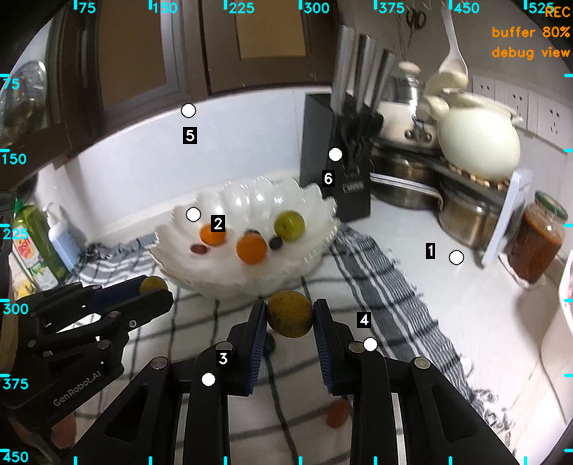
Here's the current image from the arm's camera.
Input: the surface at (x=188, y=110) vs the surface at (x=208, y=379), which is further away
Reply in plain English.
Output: The surface at (x=188, y=110), it's more distant.
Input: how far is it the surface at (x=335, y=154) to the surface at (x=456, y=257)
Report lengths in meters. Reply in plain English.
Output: About 0.266 m, straight-line.
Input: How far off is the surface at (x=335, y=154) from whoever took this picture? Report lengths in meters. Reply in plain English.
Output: Somewhere near 0.322 m.
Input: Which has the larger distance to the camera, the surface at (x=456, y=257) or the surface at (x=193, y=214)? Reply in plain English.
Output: That would be the surface at (x=193, y=214).
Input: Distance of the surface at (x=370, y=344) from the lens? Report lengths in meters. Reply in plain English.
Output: It's about 0.209 m away.
